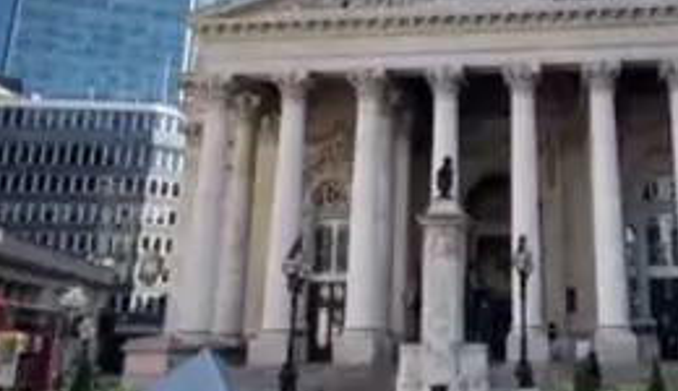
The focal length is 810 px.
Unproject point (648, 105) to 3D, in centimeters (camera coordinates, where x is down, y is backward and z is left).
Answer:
(-401, -3479, -1397)

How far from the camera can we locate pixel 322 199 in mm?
38446

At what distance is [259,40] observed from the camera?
34.5 metres

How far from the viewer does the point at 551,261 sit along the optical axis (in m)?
34.2

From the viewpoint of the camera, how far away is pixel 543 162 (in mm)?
35901

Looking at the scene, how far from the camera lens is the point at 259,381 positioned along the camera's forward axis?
2828 centimetres

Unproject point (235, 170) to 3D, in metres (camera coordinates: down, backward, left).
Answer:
(-1.13, -34.83, 4.00)

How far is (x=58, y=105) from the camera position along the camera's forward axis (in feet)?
271

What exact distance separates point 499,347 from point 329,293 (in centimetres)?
791

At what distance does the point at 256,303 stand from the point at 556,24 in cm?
1703

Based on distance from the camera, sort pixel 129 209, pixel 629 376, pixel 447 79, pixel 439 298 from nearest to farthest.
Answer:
pixel 439 298, pixel 629 376, pixel 447 79, pixel 129 209

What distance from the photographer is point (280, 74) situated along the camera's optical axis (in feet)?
110

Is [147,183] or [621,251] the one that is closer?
[621,251]

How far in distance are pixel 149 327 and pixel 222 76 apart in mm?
44929

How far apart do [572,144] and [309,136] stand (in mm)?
12165

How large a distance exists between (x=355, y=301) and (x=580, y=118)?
43.9ft

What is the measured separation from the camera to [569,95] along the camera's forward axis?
116 feet

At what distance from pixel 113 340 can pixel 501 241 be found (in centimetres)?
3920

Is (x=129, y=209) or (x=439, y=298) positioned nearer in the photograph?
(x=439, y=298)

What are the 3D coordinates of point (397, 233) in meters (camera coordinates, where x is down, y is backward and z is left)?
(1.52, -34.24, -2.56)

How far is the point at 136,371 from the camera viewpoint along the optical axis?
2985 cm

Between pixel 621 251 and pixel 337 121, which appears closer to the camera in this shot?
pixel 621 251

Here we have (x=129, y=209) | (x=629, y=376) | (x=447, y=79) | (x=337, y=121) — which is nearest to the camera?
(x=629, y=376)
